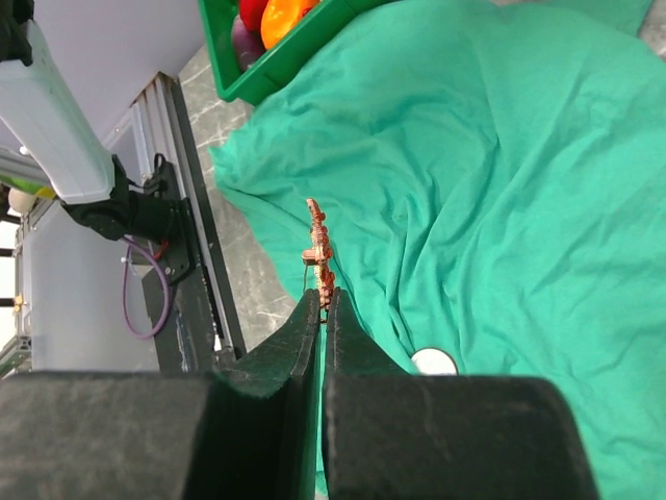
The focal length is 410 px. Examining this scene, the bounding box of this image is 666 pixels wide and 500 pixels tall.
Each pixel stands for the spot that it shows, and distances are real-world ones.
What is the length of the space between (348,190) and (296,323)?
0.333 metres

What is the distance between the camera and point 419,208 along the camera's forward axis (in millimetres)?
375

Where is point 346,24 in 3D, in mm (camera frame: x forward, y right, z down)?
(456, 5, -250)

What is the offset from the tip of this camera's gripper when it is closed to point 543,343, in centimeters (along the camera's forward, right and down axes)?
(15.2, 15.5, 5.2)

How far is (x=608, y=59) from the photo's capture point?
29.2 centimetres

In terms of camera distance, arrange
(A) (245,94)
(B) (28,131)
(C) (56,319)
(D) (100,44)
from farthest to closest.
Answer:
1. (C) (56,319)
2. (D) (100,44)
3. (A) (245,94)
4. (B) (28,131)

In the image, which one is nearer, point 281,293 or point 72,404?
point 72,404

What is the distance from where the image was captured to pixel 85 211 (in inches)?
18.95

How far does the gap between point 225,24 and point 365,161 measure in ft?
1.086

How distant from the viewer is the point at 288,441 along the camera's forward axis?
0.179 ft

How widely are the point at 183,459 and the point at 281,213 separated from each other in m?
0.449

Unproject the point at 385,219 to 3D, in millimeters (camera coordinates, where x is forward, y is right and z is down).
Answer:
(386, 42, -27)

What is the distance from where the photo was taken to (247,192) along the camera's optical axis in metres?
0.506

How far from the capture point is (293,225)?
1.497 feet

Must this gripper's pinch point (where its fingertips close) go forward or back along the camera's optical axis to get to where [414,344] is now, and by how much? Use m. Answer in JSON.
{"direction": "forward", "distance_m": 0.206}

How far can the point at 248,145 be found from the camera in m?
0.533

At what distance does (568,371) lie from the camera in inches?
11.35

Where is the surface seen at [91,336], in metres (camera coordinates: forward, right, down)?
(0.678, -0.419, 0.149)

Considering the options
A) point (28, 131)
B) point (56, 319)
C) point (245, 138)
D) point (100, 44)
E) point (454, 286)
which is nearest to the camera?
point (454, 286)

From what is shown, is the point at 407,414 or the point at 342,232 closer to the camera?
the point at 407,414

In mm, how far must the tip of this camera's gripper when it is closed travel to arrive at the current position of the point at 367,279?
243

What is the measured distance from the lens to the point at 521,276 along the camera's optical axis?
31.8 centimetres

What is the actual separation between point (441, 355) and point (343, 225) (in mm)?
161

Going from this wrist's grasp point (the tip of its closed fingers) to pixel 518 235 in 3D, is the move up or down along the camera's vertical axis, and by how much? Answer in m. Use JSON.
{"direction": "up", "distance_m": 0.028}

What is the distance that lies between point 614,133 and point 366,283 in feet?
0.752

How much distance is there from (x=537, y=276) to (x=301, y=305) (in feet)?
0.811
